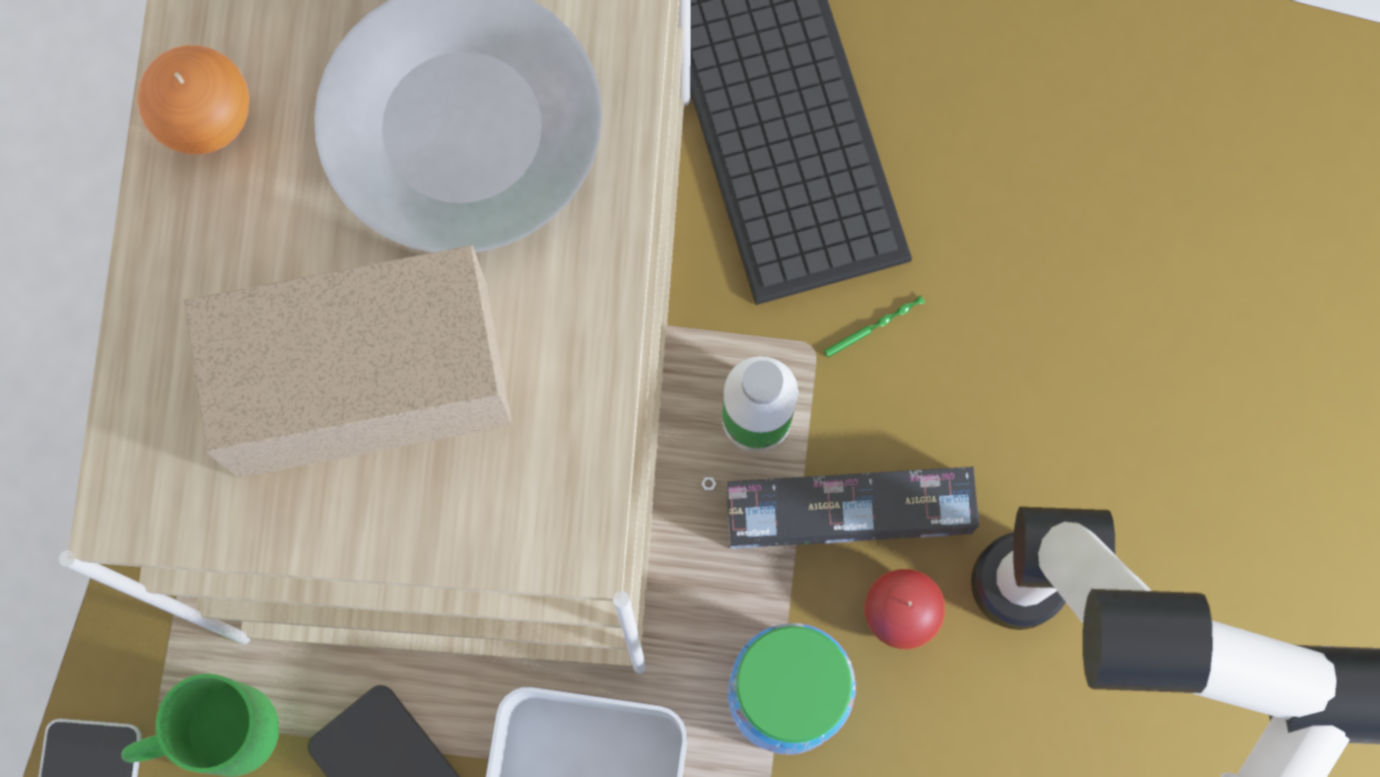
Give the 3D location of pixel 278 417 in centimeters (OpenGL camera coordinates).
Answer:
(-21.3, -1.5, -103.8)

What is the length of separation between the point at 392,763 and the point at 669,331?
39.7cm

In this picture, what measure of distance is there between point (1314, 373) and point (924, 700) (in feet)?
1.337

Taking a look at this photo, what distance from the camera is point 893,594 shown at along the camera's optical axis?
149.5 centimetres

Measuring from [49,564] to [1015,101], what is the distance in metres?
1.242

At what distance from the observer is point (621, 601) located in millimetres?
1095

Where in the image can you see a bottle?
(759, 403)

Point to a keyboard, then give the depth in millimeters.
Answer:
(791, 145), 1614 millimeters

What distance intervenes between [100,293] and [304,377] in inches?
54.05

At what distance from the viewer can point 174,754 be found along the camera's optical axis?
4.730 ft

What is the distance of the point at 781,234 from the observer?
62.86 inches

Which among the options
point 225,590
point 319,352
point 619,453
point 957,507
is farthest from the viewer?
point 957,507

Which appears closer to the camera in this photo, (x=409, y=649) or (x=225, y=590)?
(x=225, y=590)

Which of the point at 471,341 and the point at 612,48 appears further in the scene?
the point at 612,48

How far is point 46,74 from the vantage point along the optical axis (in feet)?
7.817

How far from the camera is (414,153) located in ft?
3.763

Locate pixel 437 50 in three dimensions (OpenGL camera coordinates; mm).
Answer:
(-146, 196, -1159)

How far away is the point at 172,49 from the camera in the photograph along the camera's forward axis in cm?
111.6

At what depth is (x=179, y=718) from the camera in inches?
58.61
